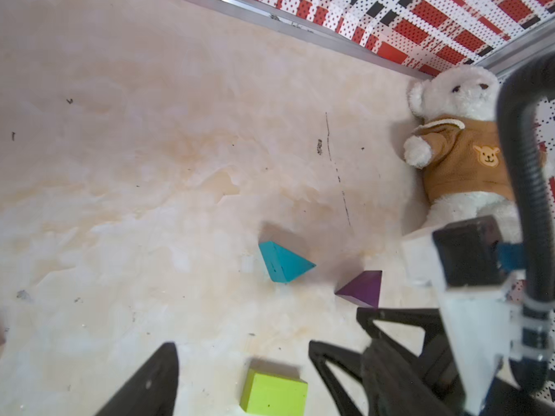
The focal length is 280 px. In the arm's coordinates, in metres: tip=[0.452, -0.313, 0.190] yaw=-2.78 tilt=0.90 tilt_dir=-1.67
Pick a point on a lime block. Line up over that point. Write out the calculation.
Lime block: pixel (273, 390)
Where the gripper would land: (174, 320)
Error right in the picture ≈ 0.090 m
Error up in the picture ≈ -0.058 m
Picture right, in the arm's axes = (cos(yaw), sin(yaw)) = (cos(-2.78), sin(-2.78)) = (-0.935, -0.354)
Picture up, in the arm's axes = (-sin(yaw), cos(yaw)) = (0.354, -0.935)
Move = error right × picture right + error up × picture up = 0.090 × (-0.935, -0.354) + (-0.058) × (0.354, -0.935) = (-0.105, 0.022) m
New position = tip + move = (0.452, -0.313) + (-0.105, 0.022) = (0.347, -0.291) m
Distance to move = √((-0.105)² + 0.022²) = 0.107 m
Lined up before the move (within 0.02 m)? 0.107 ≥ 0.02, so no
